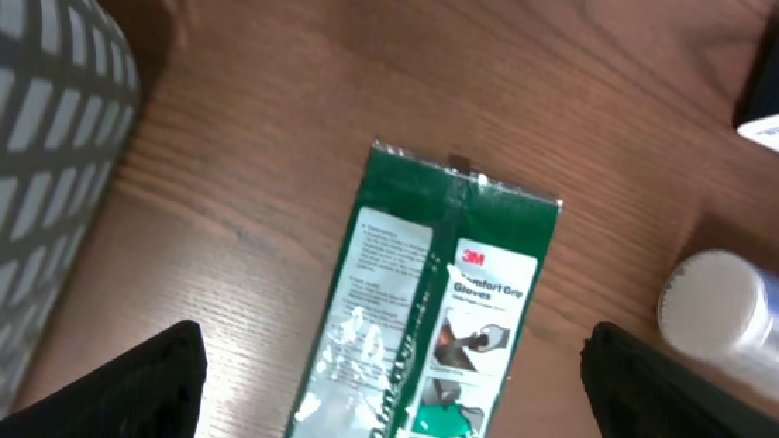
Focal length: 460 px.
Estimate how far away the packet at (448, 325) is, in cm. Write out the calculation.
True size ≈ 13.4 cm
Endpoints: (331, 289), (514, 346)
Size in the image = √((514 - 331)² + (346 - 289)²) = 192 px
Distance = focal length × true size / size in the image = 460 × 13.4 / 192 = 32.1 cm
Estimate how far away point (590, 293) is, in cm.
34.1
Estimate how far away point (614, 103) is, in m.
0.334
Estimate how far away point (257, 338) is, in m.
0.305
